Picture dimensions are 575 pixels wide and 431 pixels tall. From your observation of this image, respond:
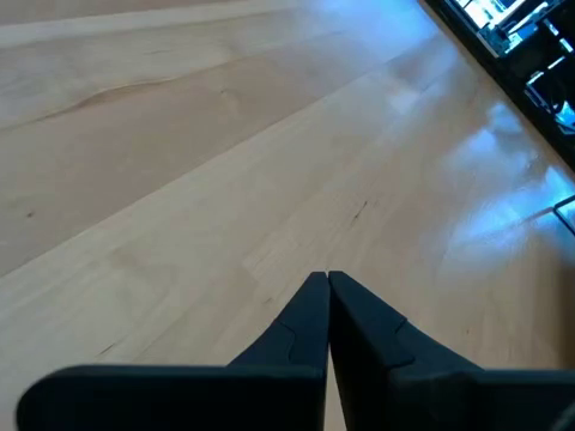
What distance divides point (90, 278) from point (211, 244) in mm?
51

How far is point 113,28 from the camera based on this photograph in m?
0.20

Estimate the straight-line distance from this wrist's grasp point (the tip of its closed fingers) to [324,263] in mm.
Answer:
96

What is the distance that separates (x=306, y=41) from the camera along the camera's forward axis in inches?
12.36

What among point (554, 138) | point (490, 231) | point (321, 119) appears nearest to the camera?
point (321, 119)

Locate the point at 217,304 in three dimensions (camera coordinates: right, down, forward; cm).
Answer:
(-2.9, 3.7, 16.0)

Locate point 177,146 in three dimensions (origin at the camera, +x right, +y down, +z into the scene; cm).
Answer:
(-5.3, -3.3, 18.8)

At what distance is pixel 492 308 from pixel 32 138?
0.963ft

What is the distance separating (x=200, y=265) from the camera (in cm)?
16.4

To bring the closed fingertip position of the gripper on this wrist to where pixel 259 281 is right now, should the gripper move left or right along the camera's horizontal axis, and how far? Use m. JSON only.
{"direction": "left", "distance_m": 0.023}

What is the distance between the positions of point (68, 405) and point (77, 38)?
0.20m

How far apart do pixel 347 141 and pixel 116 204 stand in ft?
0.56

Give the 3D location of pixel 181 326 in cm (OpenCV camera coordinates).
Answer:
(-4.0, 4.2, 14.7)

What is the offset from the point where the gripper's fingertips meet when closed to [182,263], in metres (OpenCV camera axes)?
(-0.054, 0.000, 0.050)

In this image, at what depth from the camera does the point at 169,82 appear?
0.21 m

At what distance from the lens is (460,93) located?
1.556 ft

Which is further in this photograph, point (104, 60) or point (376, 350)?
point (104, 60)

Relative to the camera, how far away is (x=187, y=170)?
18.5 centimetres

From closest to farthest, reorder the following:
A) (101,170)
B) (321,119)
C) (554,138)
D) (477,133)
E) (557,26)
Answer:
(101,170), (321,119), (477,133), (557,26), (554,138)

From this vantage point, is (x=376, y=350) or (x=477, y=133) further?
(x=477, y=133)

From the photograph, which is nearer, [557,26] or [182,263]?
[182,263]

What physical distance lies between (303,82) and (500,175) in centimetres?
25.8

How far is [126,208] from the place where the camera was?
0.16 meters

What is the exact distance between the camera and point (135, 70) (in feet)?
0.65

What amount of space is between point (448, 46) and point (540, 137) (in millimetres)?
205

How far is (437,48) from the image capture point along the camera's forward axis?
511 millimetres

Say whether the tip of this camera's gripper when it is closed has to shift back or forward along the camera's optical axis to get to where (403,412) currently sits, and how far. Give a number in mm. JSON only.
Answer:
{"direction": "back", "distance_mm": 56}
